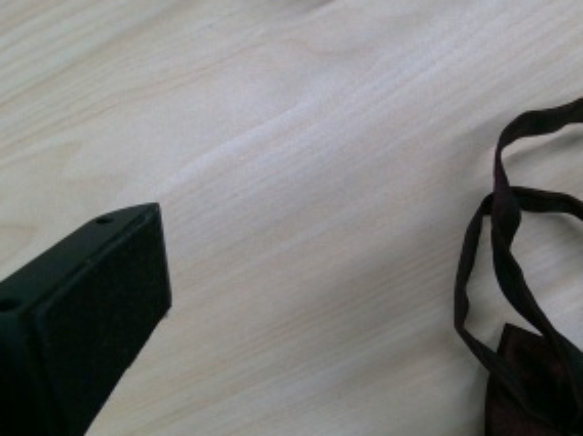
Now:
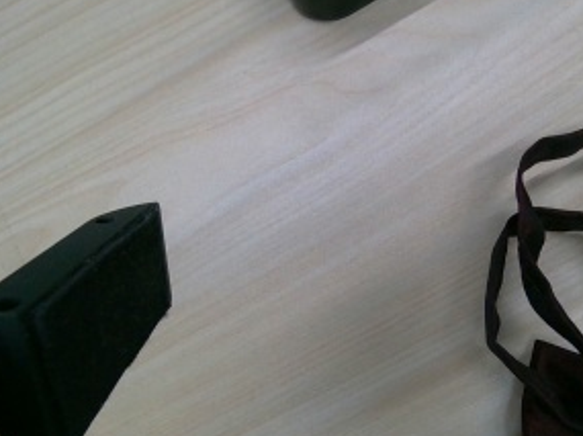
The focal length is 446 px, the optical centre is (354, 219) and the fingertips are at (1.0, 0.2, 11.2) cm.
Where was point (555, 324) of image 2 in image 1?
[523, 310]
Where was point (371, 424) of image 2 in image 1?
[334, 403]
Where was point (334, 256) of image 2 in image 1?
[301, 230]
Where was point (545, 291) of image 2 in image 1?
[516, 277]
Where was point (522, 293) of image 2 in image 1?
[493, 276]
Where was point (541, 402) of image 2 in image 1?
[505, 389]
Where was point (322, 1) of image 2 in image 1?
out of view
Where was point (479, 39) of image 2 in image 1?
out of view
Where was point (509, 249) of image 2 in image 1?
[483, 229]
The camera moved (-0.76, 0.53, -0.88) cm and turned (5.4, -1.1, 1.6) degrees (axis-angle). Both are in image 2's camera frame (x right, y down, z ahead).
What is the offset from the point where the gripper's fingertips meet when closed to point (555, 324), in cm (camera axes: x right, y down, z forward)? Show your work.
In image 1: (523, 310)
Lens distortion: small
Corrected for the turn = (523, 310) rotated by (-5.4, 1.1, -1.6) degrees = (540, 351)
Disparity in y = 351 - 324 = 27 px
Pixels from centre = 351 - 219 = 132 px
Depth = (focal length * move down - pixels from centre * move ahead) / disparity = (446 * 0.53 - 132 * (-0.88)) / 27 = (236.38 - (-116.16)) / 27 = 352.54 / 27 = 13.1 cm
Right of the camera = (x - centre x) * depth / focal length = (555 - 354) * 13.1 / 446 = 5.9 cm
Down from the camera = (y - centre y) * depth / focal length = (324 - 219) * 13.1 / 446 = 3.1 cm
From the fingertips = (right, down, depth) - fingertips = (5.9, 3.1, 13.1) - (1.0, 0.2, 11.2) = (4.9, 2.9, 1.9) cm
Between the fingers? no
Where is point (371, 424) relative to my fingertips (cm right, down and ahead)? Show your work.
In image 1: (334, 403)
Lens distortion: small
Corrected for the turn = (334, 403) rotated by (-5.4, 1.1, -1.6) degrees = (348, 455)
Disparity in y = 455 - 424 = 31 px
Pixels from centre = 455 - 219 = 236 px
Depth = (focal length * move down - pixels from centre * move ahead) / disparity = (446 * 0.53 - 236 * (-0.88)) / 31 = (236.38 - (-207.68)) / 31 = 444.06 / 31 = 14.3 cm
Right of the camera = (x - centre x) * depth / focal length = (371 - 354) * 14.3 / 446 = 0.5 cm
Down from the camera = (y - centre y) * depth / focal length = (424 - 219) * 14.3 / 446 = 6.6 cm
From the fingertips = (right, down, depth) - fingertips = (0.5, 6.6, 14.3) - (1.0, 0.2, 11.2) = (-0.5, 6.4, 3.1) cm
Between the fingers? no
